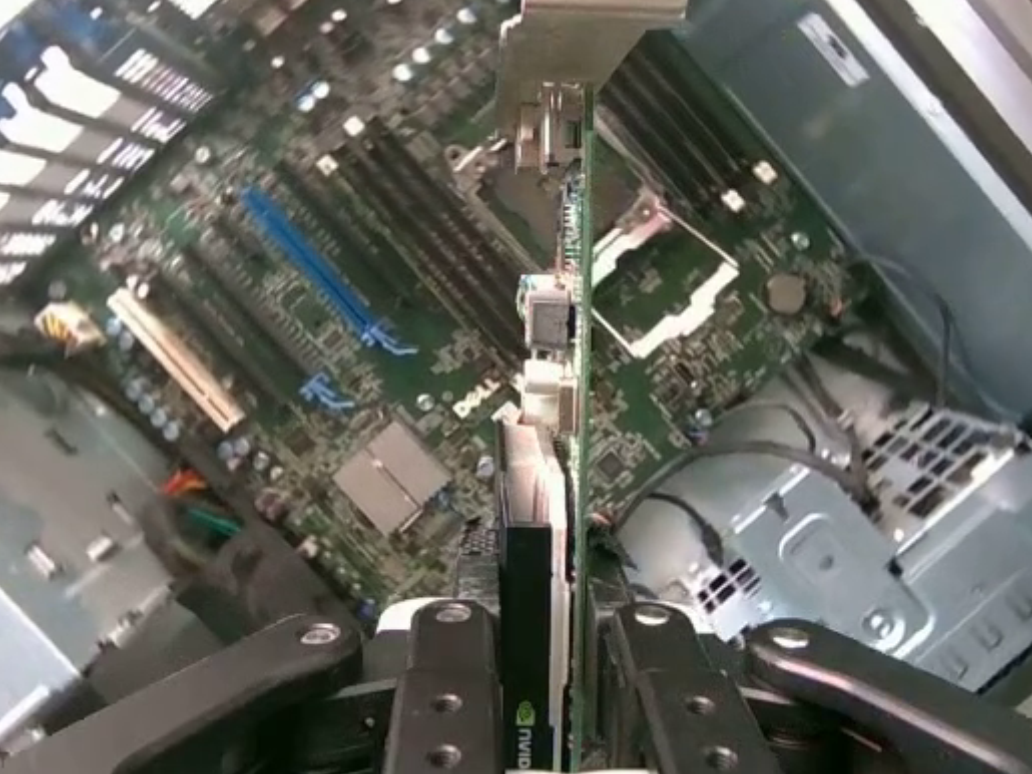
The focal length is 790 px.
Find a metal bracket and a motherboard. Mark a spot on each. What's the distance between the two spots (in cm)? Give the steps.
Metal bracket: pixel (588, 3), depth ≈ 11.3 cm
Motherboard: pixel (303, 287), depth ≈ 39.6 cm
Offset in the image plane ≈ 11.6 cm
Depth offset = 39.6 - 11.3 = 28.3 cm
Total distance = √(offset in the image plane² + depth offset²) = √(11.6² + 28.3²) = 30.6 cm
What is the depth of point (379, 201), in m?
0.392
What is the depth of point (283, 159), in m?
0.386
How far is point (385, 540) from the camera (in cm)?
40.4
